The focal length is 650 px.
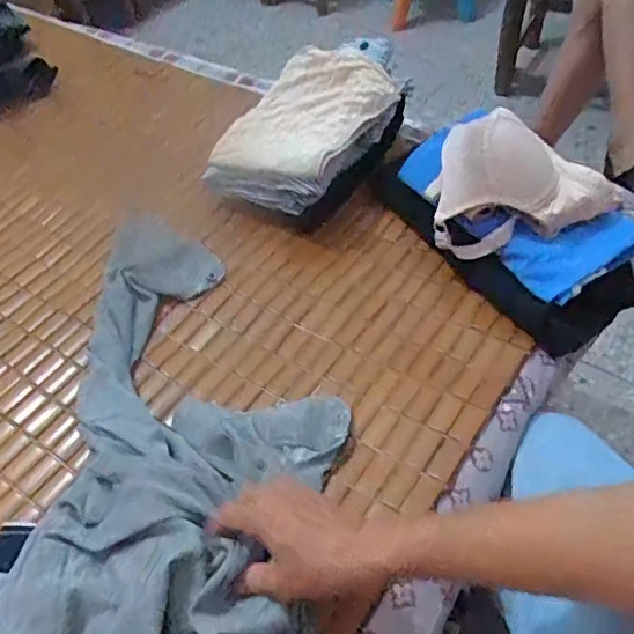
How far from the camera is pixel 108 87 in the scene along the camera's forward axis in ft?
3.35

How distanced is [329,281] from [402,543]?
0.35m

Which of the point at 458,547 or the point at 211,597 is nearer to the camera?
the point at 458,547

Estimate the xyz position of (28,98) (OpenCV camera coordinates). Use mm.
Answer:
(-462, -349, 1032)

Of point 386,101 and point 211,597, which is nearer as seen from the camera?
point 211,597

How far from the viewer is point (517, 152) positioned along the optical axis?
644 mm

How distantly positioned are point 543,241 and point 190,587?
45.3 centimetres

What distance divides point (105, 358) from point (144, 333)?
5.5 centimetres

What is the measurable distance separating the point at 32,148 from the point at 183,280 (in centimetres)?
41.3

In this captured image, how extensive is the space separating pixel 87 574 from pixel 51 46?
0.92m

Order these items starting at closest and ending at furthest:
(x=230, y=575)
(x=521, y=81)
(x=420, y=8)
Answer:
(x=230, y=575), (x=521, y=81), (x=420, y=8)

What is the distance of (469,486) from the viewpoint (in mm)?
535

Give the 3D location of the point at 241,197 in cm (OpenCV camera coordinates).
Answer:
(-9.2, -14.5, 78.4)

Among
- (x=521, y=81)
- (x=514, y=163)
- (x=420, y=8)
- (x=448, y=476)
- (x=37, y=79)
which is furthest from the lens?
(x=420, y=8)

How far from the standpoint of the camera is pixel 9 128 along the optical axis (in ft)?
3.21

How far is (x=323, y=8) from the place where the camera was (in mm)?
2076

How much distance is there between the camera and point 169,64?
3.483ft

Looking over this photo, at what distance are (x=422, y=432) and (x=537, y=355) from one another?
0.470 feet

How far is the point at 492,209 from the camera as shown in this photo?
0.64 meters

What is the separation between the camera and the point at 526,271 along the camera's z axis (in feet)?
2.08

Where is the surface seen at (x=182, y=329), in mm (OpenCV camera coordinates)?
(-144, 13, 688)

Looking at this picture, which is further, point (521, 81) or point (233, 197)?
point (521, 81)

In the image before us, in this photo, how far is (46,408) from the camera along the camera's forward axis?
636 millimetres
